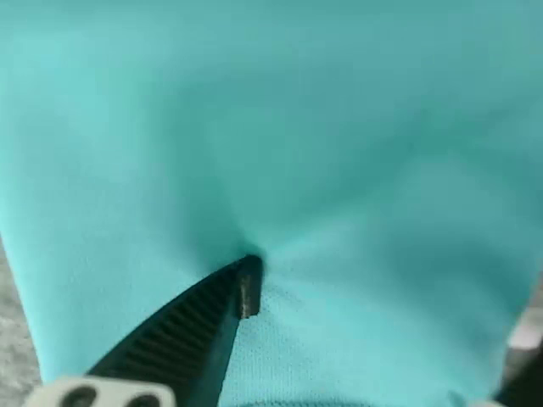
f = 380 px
Which has the larger distance to the camera, the surface at (x=183, y=363) or the surface at (x=11, y=348)?

the surface at (x=11, y=348)

How far is the surface at (x=150, y=376) from where the picture was taken (inches)? Round it.

about 3 inches

Estimate the distance from the camera to the surface at (x=22, y=384). [inches] Round it.

about 6 inches

Report the point-to-point distance between the surface at (x=150, y=376) and the surface at (x=22, y=384). [inches] Round it.

about 4 inches

Estimate how far the surface at (x=11, y=348) lies from the surface at (x=82, y=388) in the physical scene. [inches] Round it.

about 4 inches

